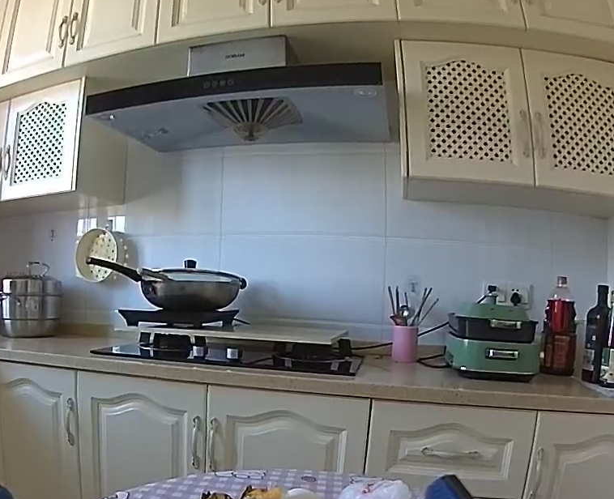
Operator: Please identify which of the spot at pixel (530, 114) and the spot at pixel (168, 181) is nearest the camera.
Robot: the spot at pixel (530, 114)
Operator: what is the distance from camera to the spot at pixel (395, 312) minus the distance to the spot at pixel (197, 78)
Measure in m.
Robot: 0.23m
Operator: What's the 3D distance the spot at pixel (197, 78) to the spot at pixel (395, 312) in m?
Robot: 0.94m
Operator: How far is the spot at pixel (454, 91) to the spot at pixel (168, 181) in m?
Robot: 1.13m
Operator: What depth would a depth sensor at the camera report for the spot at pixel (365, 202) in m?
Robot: 1.76m
